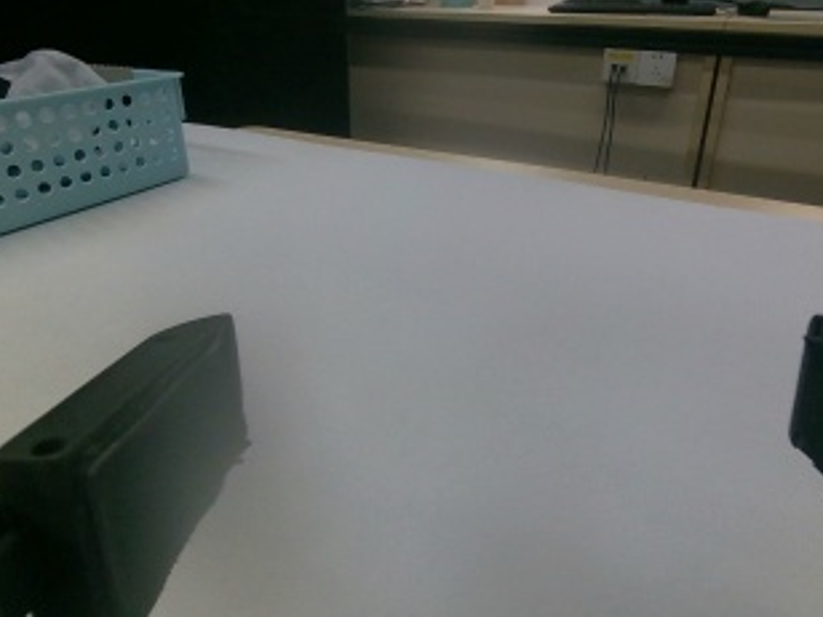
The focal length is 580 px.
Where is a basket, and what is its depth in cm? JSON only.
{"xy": [36, 142], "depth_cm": 38.2}
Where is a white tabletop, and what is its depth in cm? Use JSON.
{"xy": [501, 308], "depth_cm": 29.9}
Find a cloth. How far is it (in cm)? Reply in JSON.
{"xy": [49, 68], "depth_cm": 47.4}
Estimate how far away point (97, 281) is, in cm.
32.3
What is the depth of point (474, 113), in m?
1.65
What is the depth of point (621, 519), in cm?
18.2
